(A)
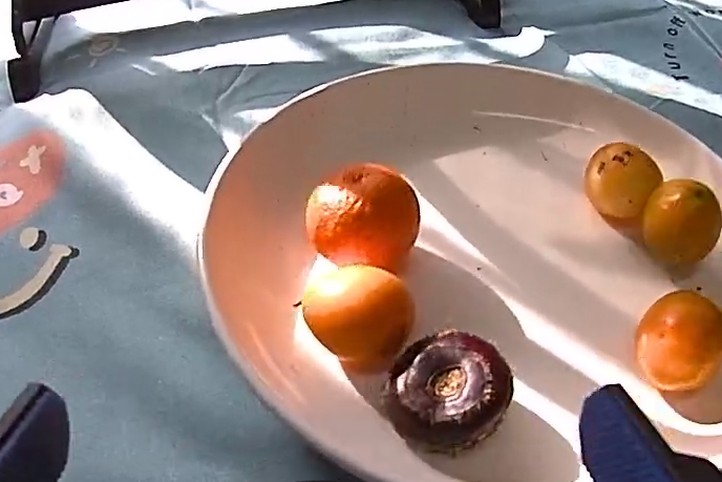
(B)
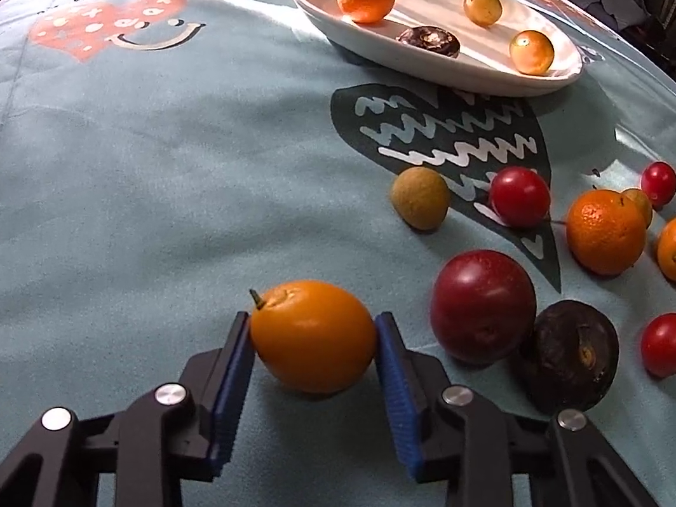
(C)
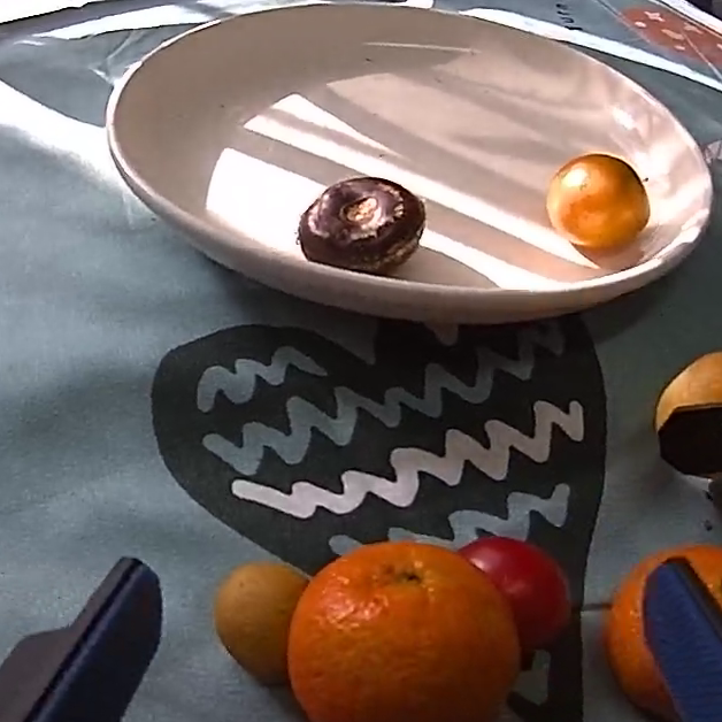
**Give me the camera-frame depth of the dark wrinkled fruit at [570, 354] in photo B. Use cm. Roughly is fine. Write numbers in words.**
Eleven centimetres

